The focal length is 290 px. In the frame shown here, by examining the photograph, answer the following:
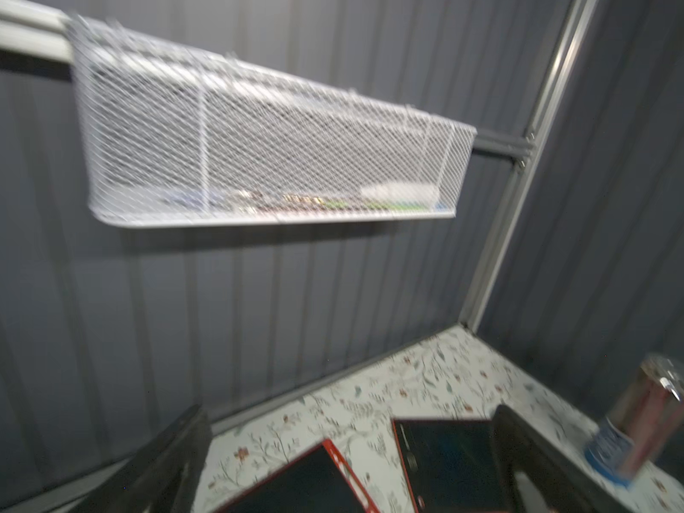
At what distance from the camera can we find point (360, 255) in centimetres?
50.9

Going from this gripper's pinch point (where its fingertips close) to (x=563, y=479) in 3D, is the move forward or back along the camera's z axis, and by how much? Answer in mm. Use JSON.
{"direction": "back", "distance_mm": 32}

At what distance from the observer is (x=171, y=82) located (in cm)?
24.2

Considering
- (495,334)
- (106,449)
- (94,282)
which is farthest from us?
(495,334)

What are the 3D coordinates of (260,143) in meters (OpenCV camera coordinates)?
(-0.080, -0.104, 0.284)

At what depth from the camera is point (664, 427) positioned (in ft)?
1.345

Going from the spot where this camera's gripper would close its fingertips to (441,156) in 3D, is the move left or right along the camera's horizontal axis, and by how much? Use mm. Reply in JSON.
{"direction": "right", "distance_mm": 119}

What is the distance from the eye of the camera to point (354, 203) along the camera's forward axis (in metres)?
0.316

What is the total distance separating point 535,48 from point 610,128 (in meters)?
0.204

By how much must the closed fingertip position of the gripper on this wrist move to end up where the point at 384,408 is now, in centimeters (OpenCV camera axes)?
(7.5, 20.9, 42.9)

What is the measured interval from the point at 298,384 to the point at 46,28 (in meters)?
0.533

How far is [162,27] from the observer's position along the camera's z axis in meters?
0.260

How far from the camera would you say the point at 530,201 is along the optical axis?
0.673 meters

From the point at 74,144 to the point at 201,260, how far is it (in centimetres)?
15.5

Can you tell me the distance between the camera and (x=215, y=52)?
0.288 meters

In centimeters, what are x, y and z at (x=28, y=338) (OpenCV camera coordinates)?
(-31.7, 7.8, 29.8)

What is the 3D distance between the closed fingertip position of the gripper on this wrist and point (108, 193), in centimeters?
23.1

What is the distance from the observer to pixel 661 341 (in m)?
0.518

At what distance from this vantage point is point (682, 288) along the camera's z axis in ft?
1.606

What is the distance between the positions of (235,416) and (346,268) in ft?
0.956

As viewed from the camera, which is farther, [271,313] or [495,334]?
[495,334]

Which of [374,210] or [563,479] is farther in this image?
[374,210]

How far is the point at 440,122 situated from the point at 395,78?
0.129m

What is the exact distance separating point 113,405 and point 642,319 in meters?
0.883

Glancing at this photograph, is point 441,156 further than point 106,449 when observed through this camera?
No

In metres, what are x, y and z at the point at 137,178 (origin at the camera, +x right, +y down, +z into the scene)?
(-0.169, -0.061, 0.242)

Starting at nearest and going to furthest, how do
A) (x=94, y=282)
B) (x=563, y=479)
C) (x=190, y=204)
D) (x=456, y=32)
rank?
1. (x=563, y=479)
2. (x=190, y=204)
3. (x=94, y=282)
4. (x=456, y=32)
